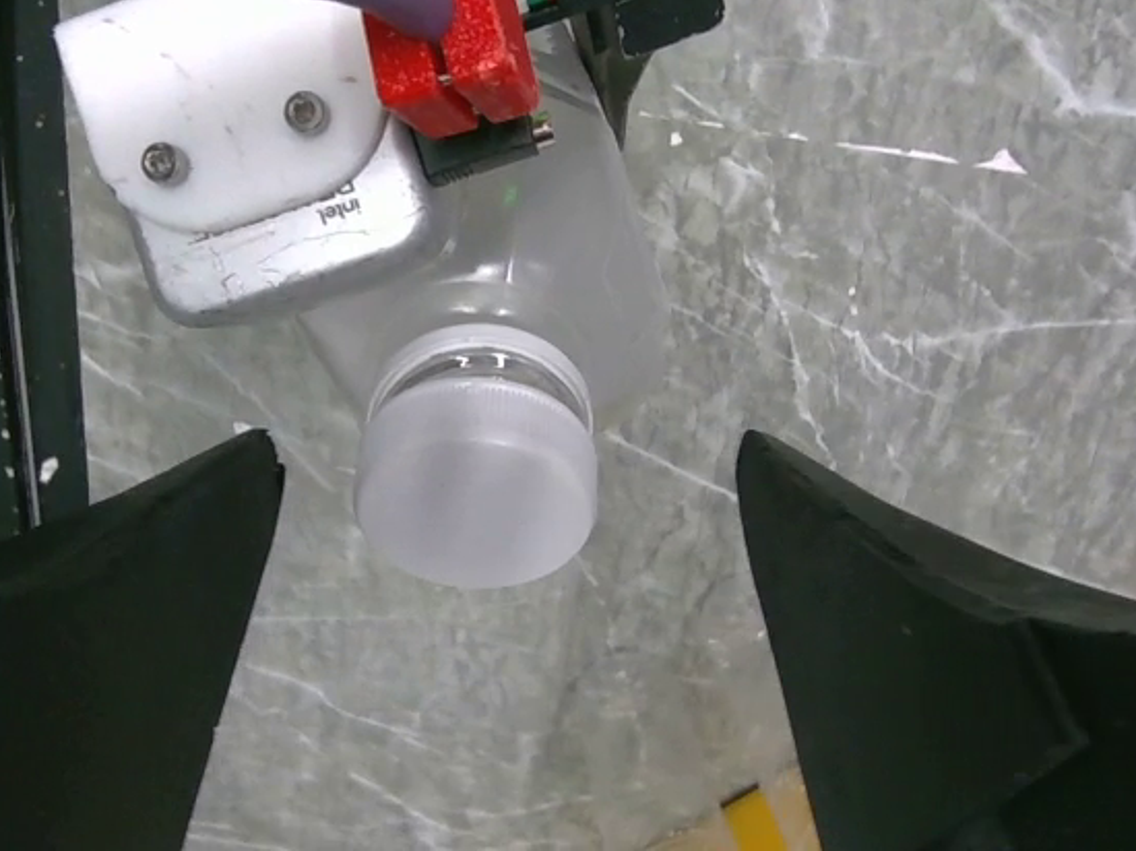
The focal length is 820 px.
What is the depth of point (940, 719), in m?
0.075
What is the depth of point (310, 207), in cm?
10.7
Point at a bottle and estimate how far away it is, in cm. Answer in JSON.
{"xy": [484, 364], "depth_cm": 12.8}
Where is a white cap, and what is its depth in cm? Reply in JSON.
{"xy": [480, 467], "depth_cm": 12.4}
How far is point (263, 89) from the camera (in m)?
0.101
